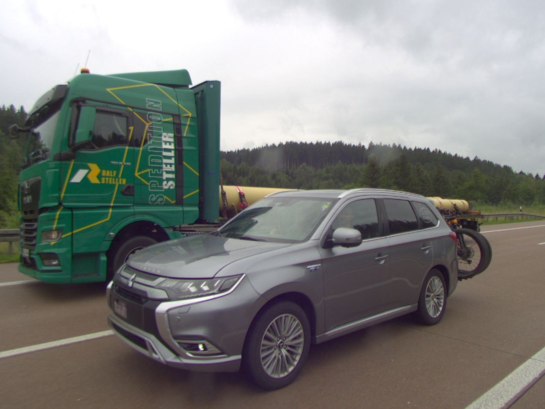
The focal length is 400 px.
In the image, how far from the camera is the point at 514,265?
9812 millimetres

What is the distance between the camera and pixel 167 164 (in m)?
6.97

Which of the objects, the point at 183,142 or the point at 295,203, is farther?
the point at 183,142

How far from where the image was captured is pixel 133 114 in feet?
20.7

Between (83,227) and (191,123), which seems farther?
(191,123)

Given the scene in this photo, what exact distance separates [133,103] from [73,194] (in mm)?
1803

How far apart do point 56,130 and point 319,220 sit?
5643 millimetres

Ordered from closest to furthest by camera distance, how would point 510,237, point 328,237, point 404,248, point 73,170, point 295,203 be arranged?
point 328,237
point 404,248
point 295,203
point 73,170
point 510,237

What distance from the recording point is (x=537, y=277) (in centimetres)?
820

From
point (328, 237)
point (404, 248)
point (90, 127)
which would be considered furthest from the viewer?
point (90, 127)

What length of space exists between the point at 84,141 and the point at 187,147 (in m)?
1.78

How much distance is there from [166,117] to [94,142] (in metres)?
1.36

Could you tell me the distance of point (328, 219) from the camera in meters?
5.43

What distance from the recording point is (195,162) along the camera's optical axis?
24.2 ft

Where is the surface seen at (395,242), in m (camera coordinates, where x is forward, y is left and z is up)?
(4.44, -1.35, -0.40)

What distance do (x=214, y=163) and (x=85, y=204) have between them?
8.10 ft

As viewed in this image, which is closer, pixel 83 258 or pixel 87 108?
pixel 83 258

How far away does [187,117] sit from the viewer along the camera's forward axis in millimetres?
7307

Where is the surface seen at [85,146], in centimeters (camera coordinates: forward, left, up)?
(605, 286, 85)

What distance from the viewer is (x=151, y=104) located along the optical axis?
22.6ft

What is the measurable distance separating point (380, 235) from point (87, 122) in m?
4.64

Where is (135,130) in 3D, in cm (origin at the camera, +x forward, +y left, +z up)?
(648, 225, 117)

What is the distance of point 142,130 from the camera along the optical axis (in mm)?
6955
